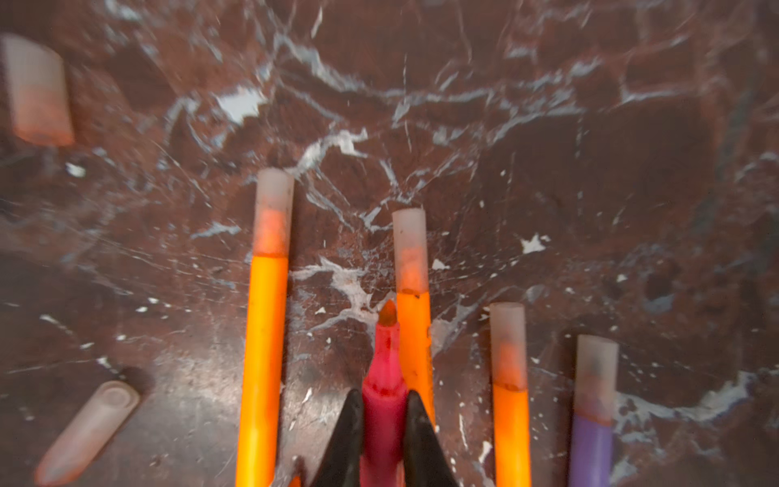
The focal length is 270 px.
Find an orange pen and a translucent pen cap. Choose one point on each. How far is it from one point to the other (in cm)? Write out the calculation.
Orange pen: pixel (258, 432), depth ~ 11.5 cm
Translucent pen cap: pixel (274, 179), depth ~ 11.9 cm
Difference across the image ~ 10.0 cm
Depth difference = 11.9 - 11.5 = 0.4 cm
Total distance = sqrt(difference across the image**2 + depth difference**2) = sqrt(10.0**2 + 0.4**2) = 10.0 cm
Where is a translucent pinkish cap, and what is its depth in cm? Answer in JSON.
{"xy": [596, 350], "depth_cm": 13.2}
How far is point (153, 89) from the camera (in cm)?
12.7
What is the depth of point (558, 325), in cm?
14.1
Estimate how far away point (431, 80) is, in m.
0.137
